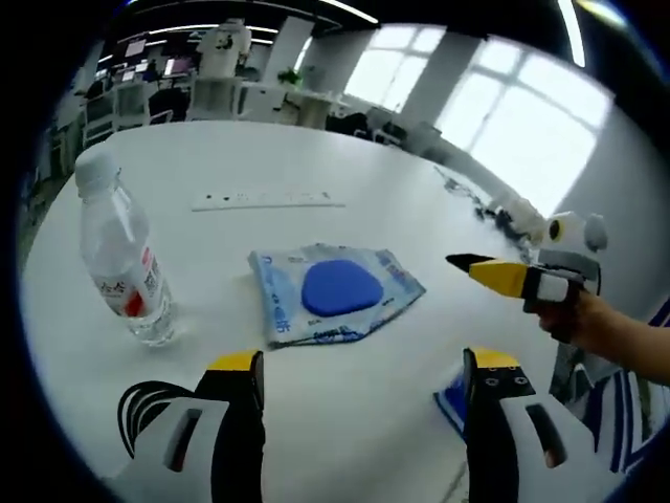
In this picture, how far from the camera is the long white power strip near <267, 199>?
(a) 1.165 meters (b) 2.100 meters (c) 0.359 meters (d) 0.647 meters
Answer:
(c) 0.359 meters
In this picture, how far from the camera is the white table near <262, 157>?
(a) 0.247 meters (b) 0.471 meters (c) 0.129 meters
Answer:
(b) 0.471 meters
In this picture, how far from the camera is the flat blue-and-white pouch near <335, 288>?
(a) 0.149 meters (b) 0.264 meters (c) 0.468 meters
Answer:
(b) 0.264 meters
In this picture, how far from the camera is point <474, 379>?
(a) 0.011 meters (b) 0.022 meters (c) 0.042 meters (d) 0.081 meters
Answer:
(d) 0.081 meters
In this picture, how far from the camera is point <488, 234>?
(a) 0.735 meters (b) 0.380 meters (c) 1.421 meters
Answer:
(a) 0.735 meters
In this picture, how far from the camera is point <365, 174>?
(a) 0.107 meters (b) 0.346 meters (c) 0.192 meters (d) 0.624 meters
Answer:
(d) 0.624 meters
